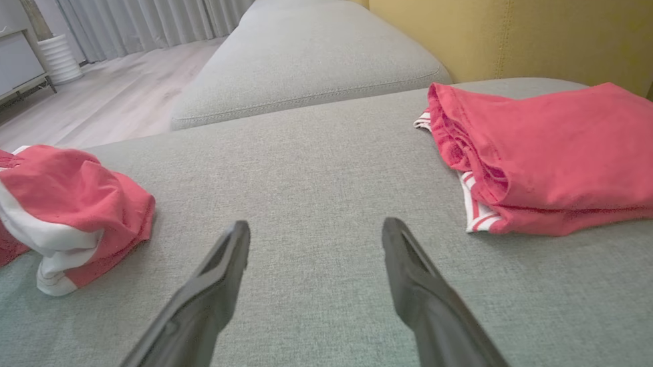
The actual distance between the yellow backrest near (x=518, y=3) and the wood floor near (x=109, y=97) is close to 2401 mm.
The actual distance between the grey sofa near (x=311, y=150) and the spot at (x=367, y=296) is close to 167 mm.
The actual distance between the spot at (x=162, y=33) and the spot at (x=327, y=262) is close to 4015 mm.
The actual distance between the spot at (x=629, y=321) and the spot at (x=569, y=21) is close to 506 mm.
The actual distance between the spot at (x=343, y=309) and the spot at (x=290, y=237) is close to 63 mm.
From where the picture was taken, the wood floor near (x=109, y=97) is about 2142 mm away.
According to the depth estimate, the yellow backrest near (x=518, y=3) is 499 mm from the camera.
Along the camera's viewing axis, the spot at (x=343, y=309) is 175 mm out.
